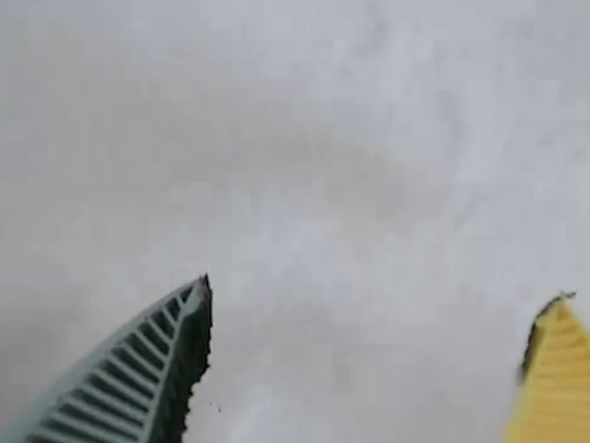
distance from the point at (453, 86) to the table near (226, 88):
6.9 cm
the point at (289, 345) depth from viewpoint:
17.4 cm
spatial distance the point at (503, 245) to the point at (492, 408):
4.7 cm
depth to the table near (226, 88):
17.2 cm
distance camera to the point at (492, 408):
17.4 cm
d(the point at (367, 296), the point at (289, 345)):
2.8 cm
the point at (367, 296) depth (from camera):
17.3 cm
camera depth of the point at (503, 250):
17.6 cm
